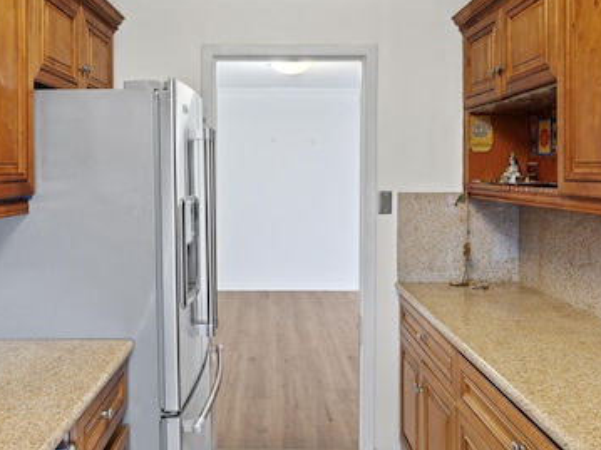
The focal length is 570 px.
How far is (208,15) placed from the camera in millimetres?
2757

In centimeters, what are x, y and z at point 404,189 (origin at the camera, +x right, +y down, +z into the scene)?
(53, -18, 292)

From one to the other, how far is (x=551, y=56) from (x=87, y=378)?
5.92 feet

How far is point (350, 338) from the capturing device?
16.4 ft

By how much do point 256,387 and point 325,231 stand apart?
3.20 metres

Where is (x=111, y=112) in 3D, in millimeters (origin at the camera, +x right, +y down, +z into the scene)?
(-635, -377, 1846)

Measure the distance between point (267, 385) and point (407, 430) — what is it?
131 cm

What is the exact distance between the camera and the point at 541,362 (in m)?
1.75

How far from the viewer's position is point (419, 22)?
9.33 feet

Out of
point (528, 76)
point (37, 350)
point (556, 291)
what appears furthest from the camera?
point (556, 291)

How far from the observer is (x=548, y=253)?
2.69 m

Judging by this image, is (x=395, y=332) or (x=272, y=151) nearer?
(x=395, y=332)

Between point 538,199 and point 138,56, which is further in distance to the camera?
point 138,56

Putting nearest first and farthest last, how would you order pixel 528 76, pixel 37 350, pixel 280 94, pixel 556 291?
pixel 37 350 < pixel 528 76 < pixel 556 291 < pixel 280 94

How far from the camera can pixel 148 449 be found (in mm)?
1921

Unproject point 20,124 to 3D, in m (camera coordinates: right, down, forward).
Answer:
(-0.89, -0.32, 1.74)

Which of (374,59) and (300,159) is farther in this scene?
(300,159)

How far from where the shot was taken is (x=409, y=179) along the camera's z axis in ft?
9.58

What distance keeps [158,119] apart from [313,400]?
239 cm

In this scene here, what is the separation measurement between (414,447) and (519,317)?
0.83 m

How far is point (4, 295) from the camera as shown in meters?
1.88

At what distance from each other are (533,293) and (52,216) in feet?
7.01

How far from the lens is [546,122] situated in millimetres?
2699
